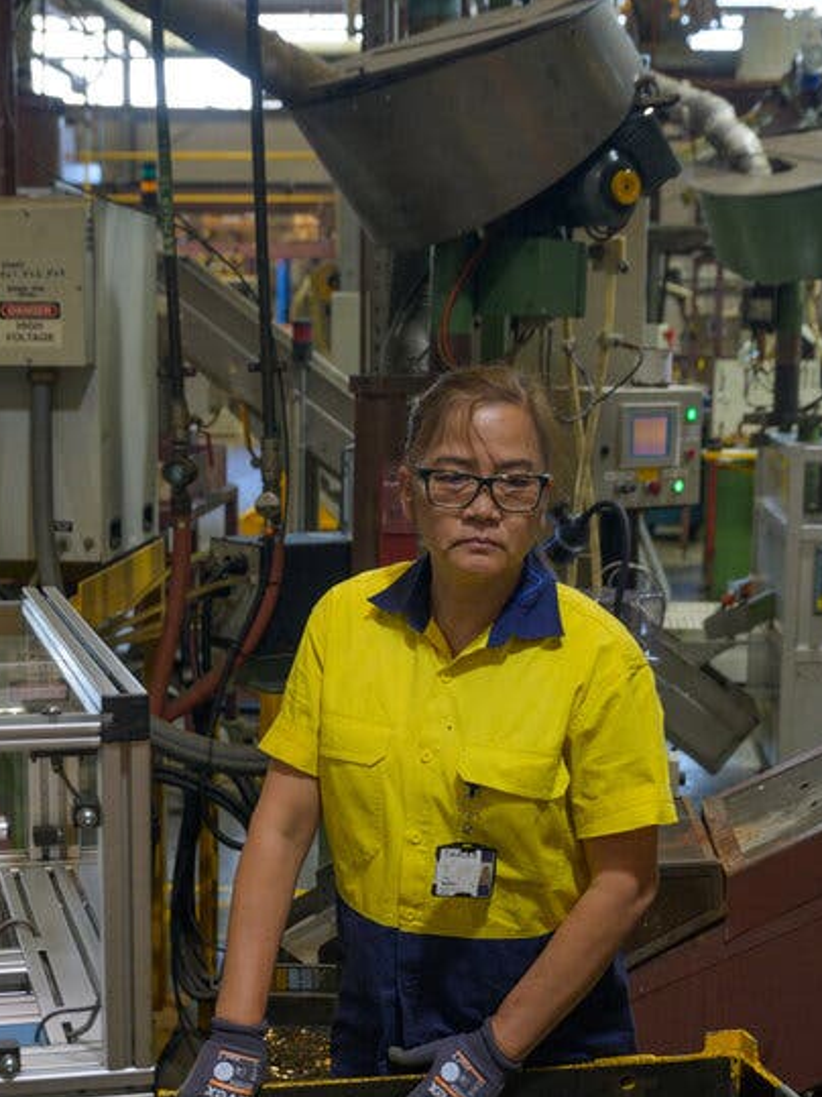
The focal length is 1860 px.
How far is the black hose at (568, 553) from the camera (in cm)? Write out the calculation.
Edge pixels: (614, 500), (614, 614)
True size ≈ 22.9 cm
Apparent size = 614 - 500 = 114 px
Distance = focal length × true size / apparent size = 1860 × 22.9 / 114 = 373.6 cm
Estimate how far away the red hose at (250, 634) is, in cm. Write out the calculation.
Edge pixels: (284, 543), (169, 722)
True size ≈ 45.0 cm
Apparent size = √((284 - 169)² + (722 - 543)²) = 213 px
Distance = focal length × true size / apparent size = 1860 × 45.0 / 213 = 393.0 cm
